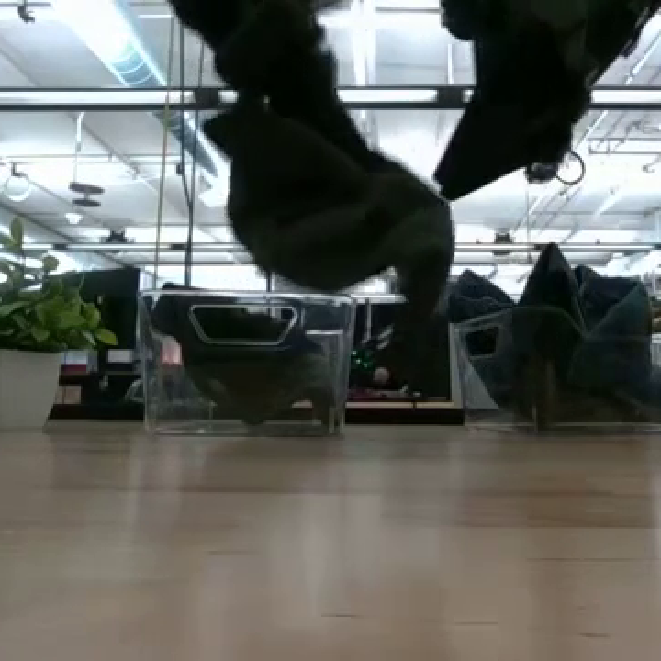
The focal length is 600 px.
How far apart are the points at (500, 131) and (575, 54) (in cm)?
6.2
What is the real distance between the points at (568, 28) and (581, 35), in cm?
0.8
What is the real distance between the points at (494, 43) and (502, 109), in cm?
8.2
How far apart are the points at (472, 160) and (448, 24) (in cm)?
11.1
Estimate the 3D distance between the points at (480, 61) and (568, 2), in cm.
7.0
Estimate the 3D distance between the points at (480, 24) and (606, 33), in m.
0.082
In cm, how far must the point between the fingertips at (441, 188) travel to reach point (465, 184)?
2.0
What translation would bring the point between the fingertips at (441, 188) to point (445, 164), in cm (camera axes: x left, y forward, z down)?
0.0, -2.1, -0.9
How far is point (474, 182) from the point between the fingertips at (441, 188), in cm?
2.5
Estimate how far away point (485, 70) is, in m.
0.338
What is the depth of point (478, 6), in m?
0.303
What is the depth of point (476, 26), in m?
0.384
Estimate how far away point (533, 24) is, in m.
0.276
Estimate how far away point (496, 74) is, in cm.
33.7
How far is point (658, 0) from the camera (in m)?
0.343
